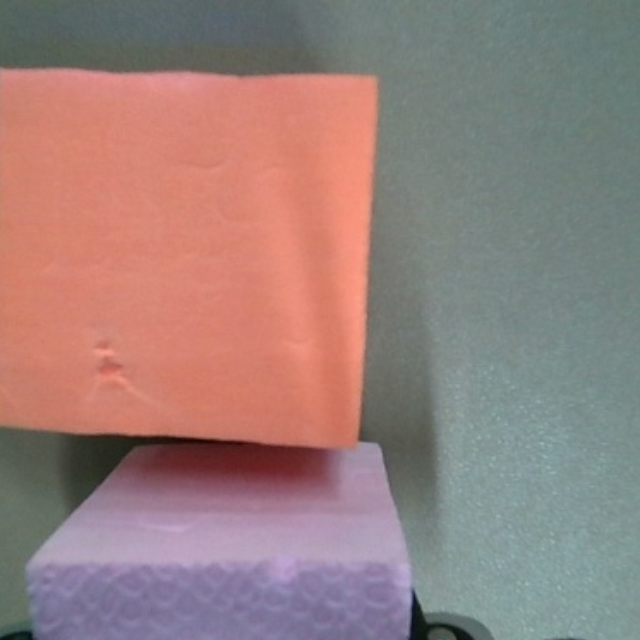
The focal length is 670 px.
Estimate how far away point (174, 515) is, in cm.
11.8
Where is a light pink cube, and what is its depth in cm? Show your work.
Pixel: (223, 604)
Edge pixels: (28, 592), (410, 592)
Size in pixels = 410 - 28 = 382 px
Physical size ≈ 5.8 cm
Depth = focal length · physical size / size in pixels = 670 · 5.8 / 382 = 10.2 cm
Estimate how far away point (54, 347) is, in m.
0.109
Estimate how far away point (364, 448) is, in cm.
16.1
